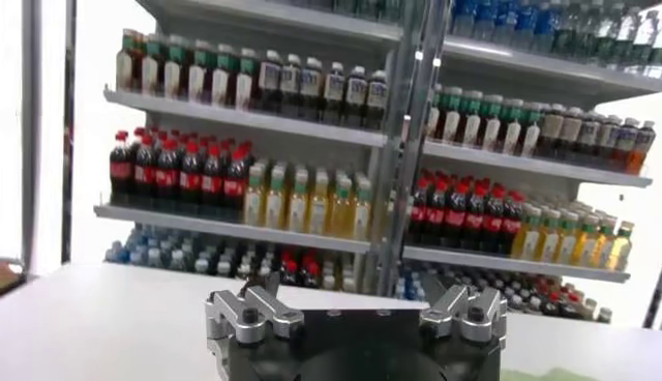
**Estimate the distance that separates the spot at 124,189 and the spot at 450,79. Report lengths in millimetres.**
around 1280 millimeters

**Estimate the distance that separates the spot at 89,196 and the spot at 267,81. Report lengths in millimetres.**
around 1227 millimeters

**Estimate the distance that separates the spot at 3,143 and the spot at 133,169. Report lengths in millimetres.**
around 1120 millimeters

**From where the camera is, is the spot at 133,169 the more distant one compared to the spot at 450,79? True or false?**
false

